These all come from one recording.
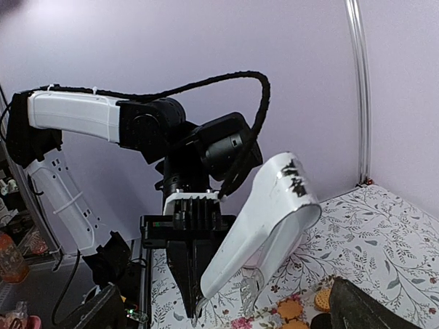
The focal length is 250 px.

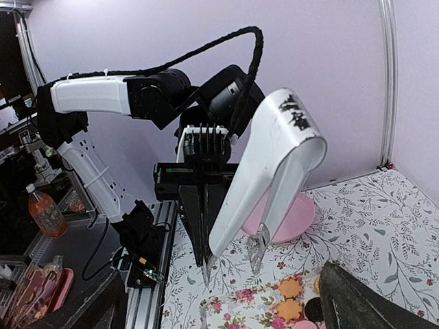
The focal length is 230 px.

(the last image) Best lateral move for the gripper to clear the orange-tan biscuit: left.
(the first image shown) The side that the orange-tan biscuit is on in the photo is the right.
